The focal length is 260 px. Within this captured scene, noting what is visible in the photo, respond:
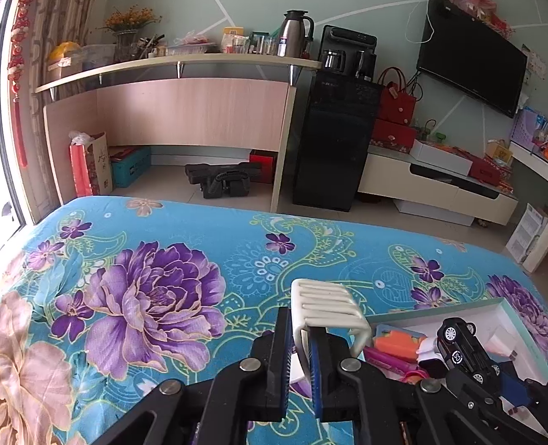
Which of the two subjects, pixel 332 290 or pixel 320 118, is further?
pixel 320 118

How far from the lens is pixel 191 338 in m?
0.245

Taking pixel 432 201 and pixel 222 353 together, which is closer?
pixel 222 353

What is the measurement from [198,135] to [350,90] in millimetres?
850

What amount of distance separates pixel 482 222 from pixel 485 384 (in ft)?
6.513

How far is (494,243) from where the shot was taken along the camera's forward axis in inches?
53.04

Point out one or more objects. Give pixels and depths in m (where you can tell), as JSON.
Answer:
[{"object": "blue floral bedspread", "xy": [165, 295], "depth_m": 0.288}, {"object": "cream ribbed plastic holder", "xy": [326, 303], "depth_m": 0.109}, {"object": "white box", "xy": [515, 320]}]

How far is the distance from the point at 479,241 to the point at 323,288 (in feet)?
5.984

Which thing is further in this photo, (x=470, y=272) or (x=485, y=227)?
(x=485, y=227)

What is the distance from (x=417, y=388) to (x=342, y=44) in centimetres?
145.5

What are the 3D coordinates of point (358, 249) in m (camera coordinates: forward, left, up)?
(0.392, -0.133, -0.042)

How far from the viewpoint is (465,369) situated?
4.82 inches

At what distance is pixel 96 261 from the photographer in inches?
12.21

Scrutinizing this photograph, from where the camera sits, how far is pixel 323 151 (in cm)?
122.9

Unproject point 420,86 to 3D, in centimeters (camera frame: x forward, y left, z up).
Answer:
(128.5, -89.3, 89.1)

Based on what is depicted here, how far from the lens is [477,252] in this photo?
0.422 m

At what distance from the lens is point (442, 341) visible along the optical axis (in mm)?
145

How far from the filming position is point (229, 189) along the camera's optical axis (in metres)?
1.367
